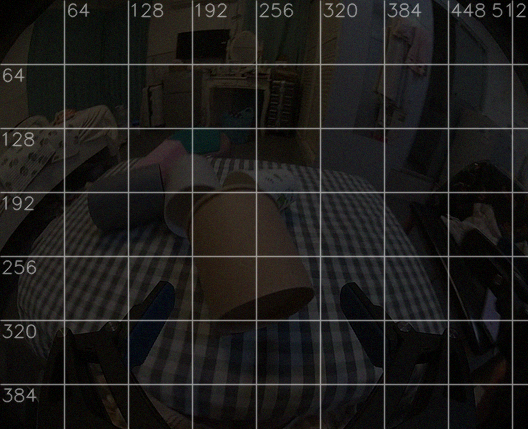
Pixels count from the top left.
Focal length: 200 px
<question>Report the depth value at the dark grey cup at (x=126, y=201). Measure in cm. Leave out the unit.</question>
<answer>20.0</answer>
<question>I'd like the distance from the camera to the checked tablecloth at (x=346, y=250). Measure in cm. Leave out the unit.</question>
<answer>23.0</answer>
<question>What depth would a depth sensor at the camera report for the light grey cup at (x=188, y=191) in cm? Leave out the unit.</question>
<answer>19.0</answer>
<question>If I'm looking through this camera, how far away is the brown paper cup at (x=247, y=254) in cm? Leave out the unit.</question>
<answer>11.9</answer>
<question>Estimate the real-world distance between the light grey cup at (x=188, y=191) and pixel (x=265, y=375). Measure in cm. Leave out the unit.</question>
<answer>17.6</answer>
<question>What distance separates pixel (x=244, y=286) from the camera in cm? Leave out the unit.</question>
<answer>10.8</answer>
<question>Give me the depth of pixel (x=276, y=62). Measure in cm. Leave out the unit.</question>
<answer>193.5</answer>
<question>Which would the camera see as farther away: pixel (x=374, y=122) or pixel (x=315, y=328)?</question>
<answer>pixel (x=374, y=122)</answer>
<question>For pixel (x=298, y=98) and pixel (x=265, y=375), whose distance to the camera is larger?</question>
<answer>pixel (x=298, y=98)</answer>
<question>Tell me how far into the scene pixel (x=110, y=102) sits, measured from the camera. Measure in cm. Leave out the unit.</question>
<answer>231.3</answer>
